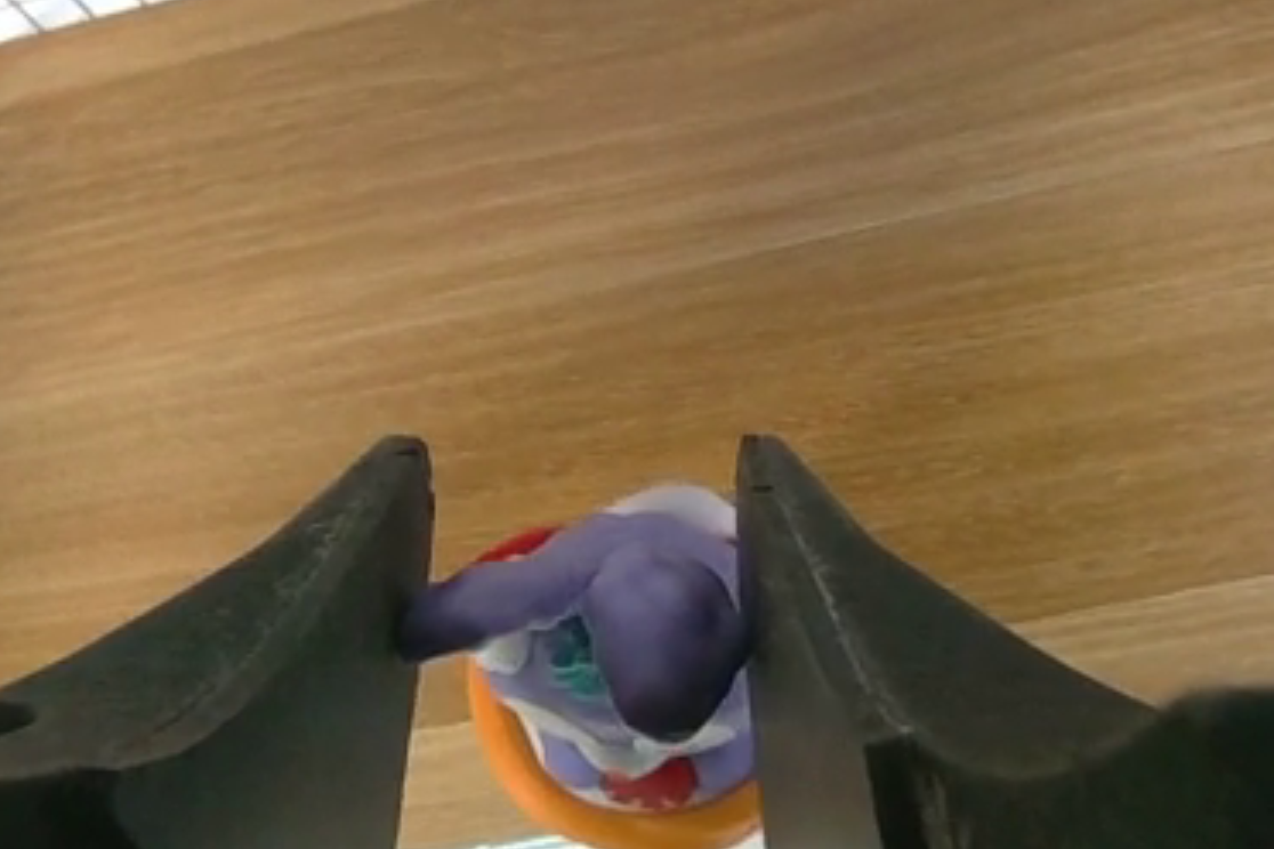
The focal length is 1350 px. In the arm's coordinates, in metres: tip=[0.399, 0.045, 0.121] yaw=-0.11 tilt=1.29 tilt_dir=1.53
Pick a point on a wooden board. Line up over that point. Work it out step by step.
Wooden board: pixel (950, 148)
Spot straight below the gripper: (722, 617)
Offset right in the picture: about 0.047 m
Offset up in the picture: about 0.086 m
Picture right, in the arm's axes = (cos(yaw), sin(yaw)) = (cos(-0.11), sin(-0.11)) = (0.994, -0.110)
Picture up, in the arm's axes = (-sin(yaw), cos(yaw)) = (0.110, 0.994)
Move = offset right * picture right + offset up * picture up = 0.047 * (0.994, -0.110) + 0.086 * (0.110, 0.994) = (0.056, 0.080) m
Goal = tip + move = (0.399, 0.045) + (0.056, 0.080) = (0.455, 0.125) m
Length of the move = sqrt(0.056^2 + 0.080^2) = 0.098 m
Lined up already (within 0.02 m)? 0.098 >= 0.02, so no
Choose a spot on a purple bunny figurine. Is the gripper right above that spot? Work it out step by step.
Purple bunny figurine: pixel (607, 631)
Spot straight below the gripper: (722, 617)
Offset right in the picture: about 0.006 m (measured parallel to the ground, though from here the point appears left of the landing spot)
Offset up in the picture: about -0.019 m
Picture right, in the arm's axes = (cos(yaw), sin(yaw)) = (cos(-0.11), sin(-0.11)) = (0.994, -0.110)
Picture up, in the arm's axes = (-sin(yaw), cos(yaw)) = (0.110, 0.994)
Move = offset right * picture right + offset up * picture up = 0.006 * (0.994, -0.110) + (-0.019) * (0.110, 0.994) = (0.004, -0.020) m
Goal = tip + move = (0.399, 0.045) + (0.004, -0.020) = (0.403, 0.025) m
Length of the move = sqrt(0.004^2 + (-0.020)^2) = 0.02040 m
Lined up (within 0.02 m)? 0.02040 >= 0.02, so no
